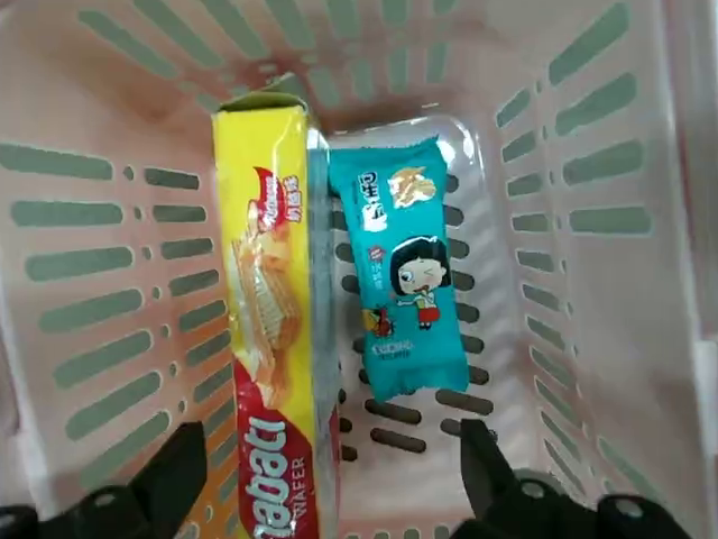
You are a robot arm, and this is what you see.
<question>Left or right: which way does the yellow packet near (270, 338) travel to reach the pink basket near (102, 147) in this shot?
A: right
B: left</question>
<answer>B: left</answer>
<question>In the camera frame, which vertical direction should the end effector take to avoid the pink basket near (102, 147): down or up?
A: up
B: down</question>
<answer>B: down</answer>
